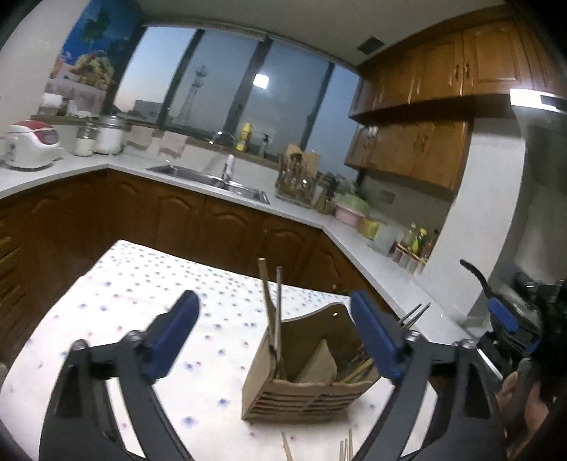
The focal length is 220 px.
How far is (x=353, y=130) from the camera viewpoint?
1.808 meters

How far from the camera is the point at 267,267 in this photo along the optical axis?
1370 millimetres

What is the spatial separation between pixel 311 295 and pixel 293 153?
1.190 meters

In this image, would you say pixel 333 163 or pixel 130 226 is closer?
pixel 130 226

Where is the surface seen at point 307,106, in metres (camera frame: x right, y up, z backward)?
(0.311, 1.140, -1.719)

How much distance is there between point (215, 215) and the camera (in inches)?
47.92

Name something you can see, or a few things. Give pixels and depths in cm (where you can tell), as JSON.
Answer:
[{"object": "steel sink", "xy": [213, 183]}, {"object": "pale L-shaped kitchen counter", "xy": [347, 245], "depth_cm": 104.6}, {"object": "curved back panel", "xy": [322, 327], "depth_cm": 23.7}, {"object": "white-and-red rice cooker", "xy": [30, 144]}, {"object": "wooden-handled utensil", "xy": [264, 287], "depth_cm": 17.7}]

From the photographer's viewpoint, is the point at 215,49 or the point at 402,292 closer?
the point at 402,292

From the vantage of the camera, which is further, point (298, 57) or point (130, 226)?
point (298, 57)

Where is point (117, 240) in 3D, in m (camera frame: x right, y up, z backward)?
(-1.032, -0.046, -1.185)

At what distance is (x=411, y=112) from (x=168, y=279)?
4.732 feet

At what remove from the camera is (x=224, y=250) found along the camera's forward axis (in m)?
1.296

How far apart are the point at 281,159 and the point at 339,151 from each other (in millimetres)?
674

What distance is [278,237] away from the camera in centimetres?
131.0

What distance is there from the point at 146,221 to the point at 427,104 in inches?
68.25

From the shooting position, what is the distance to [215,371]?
27.8cm

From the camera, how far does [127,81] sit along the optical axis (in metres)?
1.356

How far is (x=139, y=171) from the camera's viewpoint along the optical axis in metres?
1.065
